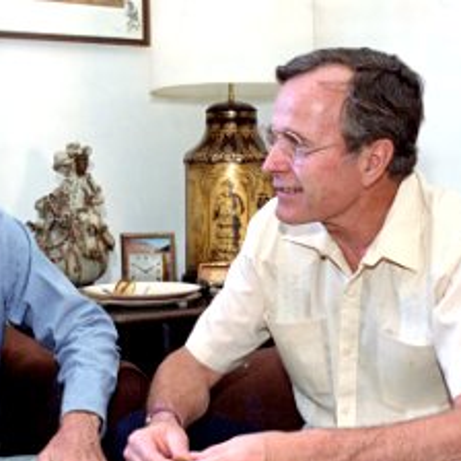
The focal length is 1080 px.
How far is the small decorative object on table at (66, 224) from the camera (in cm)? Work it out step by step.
Opposite edges: (55, 154), (90, 285)
Physical size ≈ 33.0 cm
Size in the image = sqrt((90 - 55)^2 + (285 - 154)^2) = 136 px
Depth = focal length * physical size / size in the image = 1080 * 33.0 / 136 = 262.1 cm
